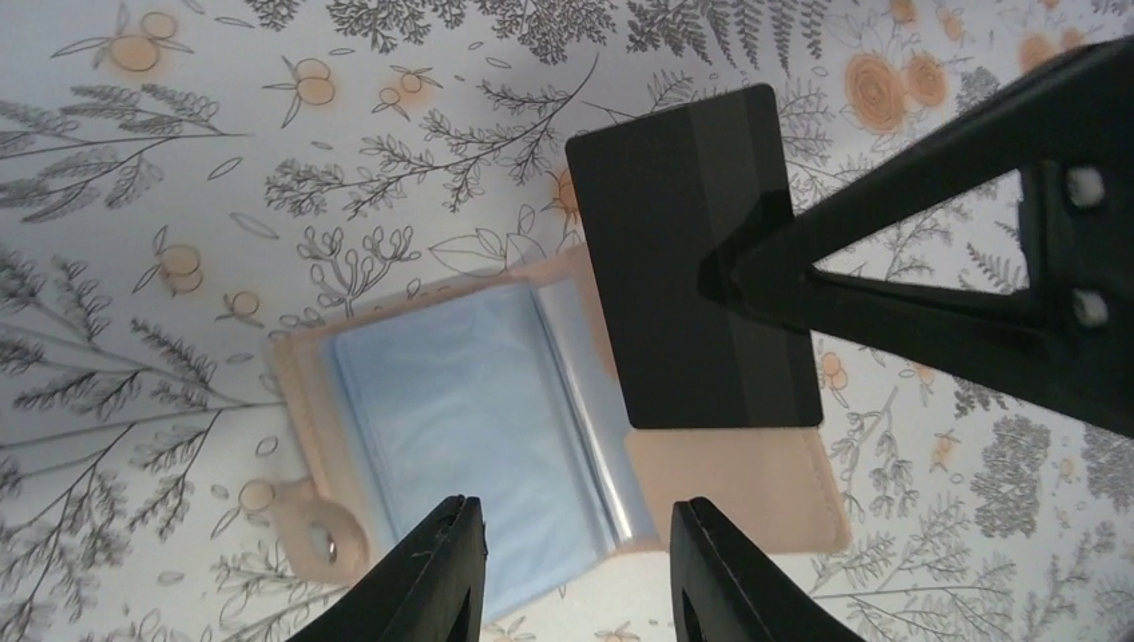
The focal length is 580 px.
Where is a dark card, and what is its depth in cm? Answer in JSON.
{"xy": [678, 173], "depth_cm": 14.2}
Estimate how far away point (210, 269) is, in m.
0.164
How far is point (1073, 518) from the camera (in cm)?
30.5
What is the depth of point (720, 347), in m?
0.151
